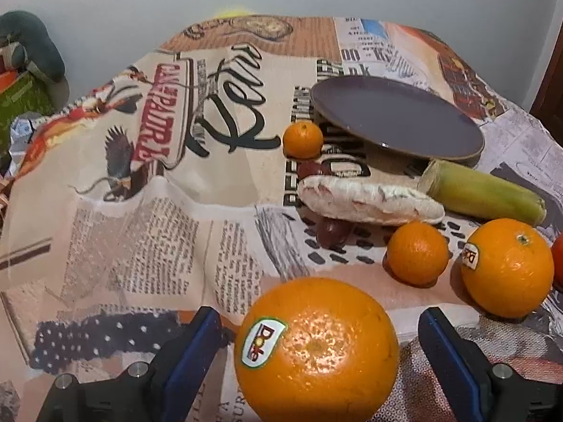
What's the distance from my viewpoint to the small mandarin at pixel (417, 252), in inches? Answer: 6.1 in.
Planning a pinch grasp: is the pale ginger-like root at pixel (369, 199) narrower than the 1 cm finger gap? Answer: No.
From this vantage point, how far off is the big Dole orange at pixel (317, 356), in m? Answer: 0.089 m.
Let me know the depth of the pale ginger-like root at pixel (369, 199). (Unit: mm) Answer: 163 mm.
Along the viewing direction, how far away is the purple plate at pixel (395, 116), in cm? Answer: 29.9 cm.
